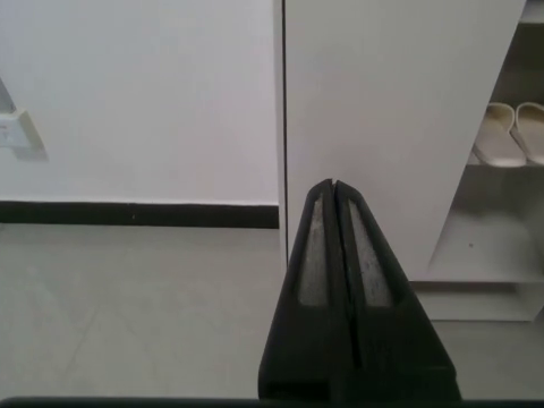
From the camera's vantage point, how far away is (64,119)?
2.573 feet

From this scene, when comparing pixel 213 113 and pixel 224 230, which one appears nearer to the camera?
pixel 213 113

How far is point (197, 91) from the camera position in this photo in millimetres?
721

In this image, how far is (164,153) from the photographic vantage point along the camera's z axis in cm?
81.9

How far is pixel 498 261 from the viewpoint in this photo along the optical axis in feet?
2.164

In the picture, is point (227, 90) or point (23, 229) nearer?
point (227, 90)

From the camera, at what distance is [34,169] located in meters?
0.872

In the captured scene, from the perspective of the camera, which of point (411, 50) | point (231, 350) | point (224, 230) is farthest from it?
point (224, 230)

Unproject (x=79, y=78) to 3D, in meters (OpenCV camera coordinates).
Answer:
(-0.355, -0.233, 0.726)

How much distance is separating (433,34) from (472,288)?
583mm

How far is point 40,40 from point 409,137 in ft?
2.139

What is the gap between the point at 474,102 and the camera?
41.8 cm

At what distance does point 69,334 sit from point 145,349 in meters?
0.159

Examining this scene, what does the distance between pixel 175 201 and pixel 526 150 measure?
2.361ft

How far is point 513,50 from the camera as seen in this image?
2.047 feet

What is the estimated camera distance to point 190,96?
2.394ft

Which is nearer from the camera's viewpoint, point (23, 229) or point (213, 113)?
point (213, 113)

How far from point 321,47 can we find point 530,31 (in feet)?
1.517

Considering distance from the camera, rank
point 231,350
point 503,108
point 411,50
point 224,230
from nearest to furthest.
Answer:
point 411,50, point 503,108, point 231,350, point 224,230

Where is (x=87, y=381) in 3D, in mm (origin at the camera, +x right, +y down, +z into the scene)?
(-326, 316, 685)

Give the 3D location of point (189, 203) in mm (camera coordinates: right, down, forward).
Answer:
(-191, -1, 900)

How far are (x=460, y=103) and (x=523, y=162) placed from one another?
0.180 meters

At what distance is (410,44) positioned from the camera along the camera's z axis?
1.247 ft
